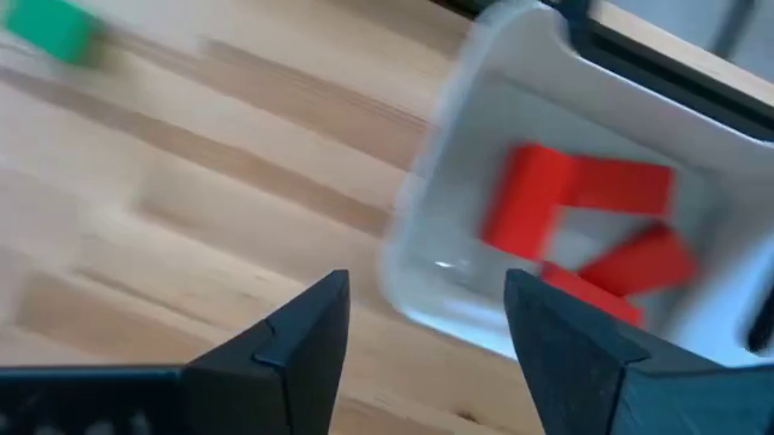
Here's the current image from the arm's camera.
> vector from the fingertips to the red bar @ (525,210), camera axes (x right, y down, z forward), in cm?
(6.3, -2.3, 10.9)
